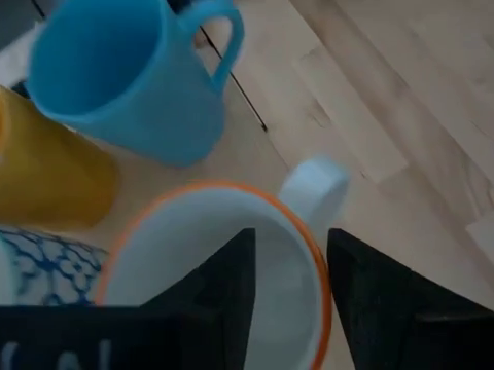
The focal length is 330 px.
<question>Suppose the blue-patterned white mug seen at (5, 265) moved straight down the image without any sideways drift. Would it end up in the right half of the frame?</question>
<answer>no</answer>
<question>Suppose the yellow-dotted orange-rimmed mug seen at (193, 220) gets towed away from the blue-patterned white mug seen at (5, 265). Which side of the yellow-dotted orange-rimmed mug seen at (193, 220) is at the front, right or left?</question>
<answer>right</answer>
